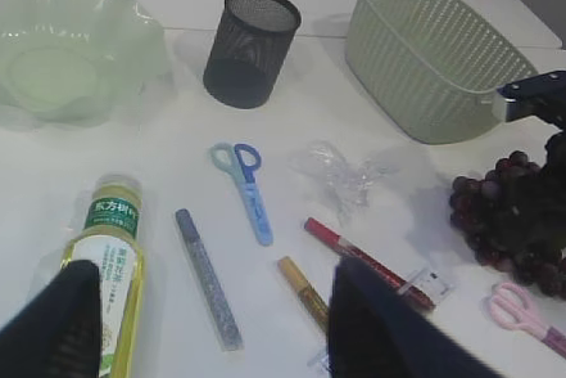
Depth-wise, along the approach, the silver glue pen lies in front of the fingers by 34 centimeters.
